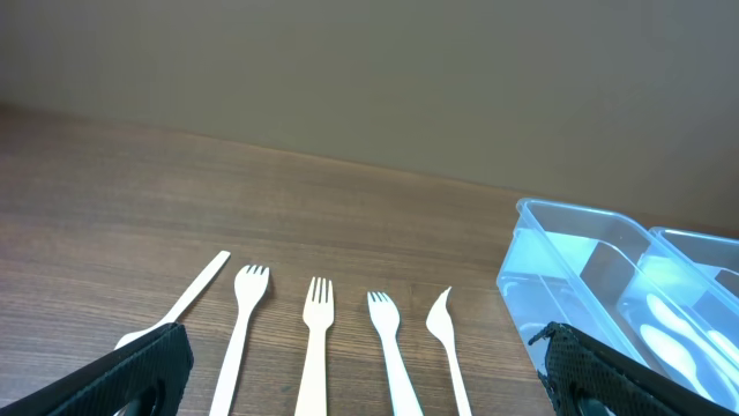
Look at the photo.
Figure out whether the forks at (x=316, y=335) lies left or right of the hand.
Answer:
Relative to the gripper, the forks at (x=316, y=335) are on the left.
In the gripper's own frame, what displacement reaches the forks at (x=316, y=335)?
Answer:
Measured from the fingertips in the gripper frame, the forks at (x=316, y=335) lie 4.3 centimeters left, 15.3 centimeters down and 15.6 centimeters forward.
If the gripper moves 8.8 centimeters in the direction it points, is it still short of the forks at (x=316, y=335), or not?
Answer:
Yes.
